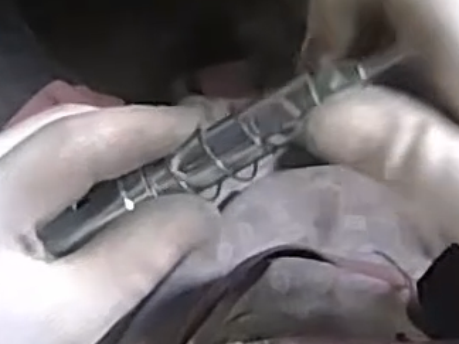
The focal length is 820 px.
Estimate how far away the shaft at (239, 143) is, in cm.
25.1
